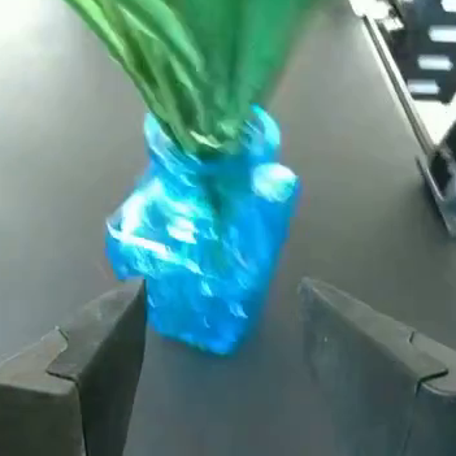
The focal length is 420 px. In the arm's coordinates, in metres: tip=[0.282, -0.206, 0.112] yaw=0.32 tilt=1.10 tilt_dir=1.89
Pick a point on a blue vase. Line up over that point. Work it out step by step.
Blue vase: at (199, 222)
Going straight down, the gripper lands at: (208, 446)
Offset right in the image ≈ -0.007 m
Offset up in the image ≈ 0.053 m
Image right, in the arm's axes = (cos(yaw), sin(yaw)) = (cos(0.32), sin(0.32)) = (0.949, 0.315)
Image up, in the arm's axes = (-sin(yaw), cos(yaw)) = (-0.315, 0.949)
Move = offset right × image right + offset up × image up = -0.007 × (0.949, 0.315) + 0.053 × (-0.315, 0.949) = (-0.023, 0.048) m
Goal = tip + move = (0.282, -0.206) + (-0.023, 0.048) = (0.259, -0.158) m
Distance to move = √((-0.023)² + 0.048²) = 0.053 m
Already lined up (within 0.02 m)? 0.053 ≥ 0.02, so no
